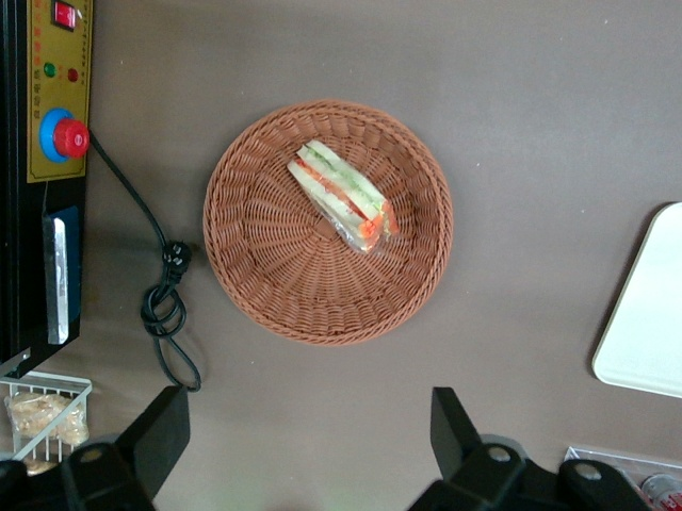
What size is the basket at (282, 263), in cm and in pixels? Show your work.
Actual size ≈ 29.1 cm
Opposite edges: (204, 222), (452, 222)
Size in the image = 452 - 204 = 248 px
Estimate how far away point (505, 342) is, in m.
0.581
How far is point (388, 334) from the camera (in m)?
0.580
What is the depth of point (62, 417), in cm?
54.6
